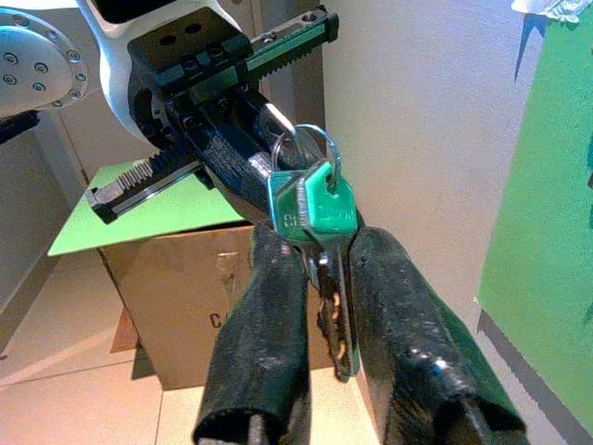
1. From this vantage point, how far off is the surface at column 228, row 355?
6.0 cm.
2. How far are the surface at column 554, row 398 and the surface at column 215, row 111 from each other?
33.8 cm.
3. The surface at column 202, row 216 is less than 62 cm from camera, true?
No.
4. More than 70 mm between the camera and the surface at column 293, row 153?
Yes.
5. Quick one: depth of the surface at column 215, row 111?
13.1 cm.
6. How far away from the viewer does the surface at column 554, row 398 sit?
29.2 cm.
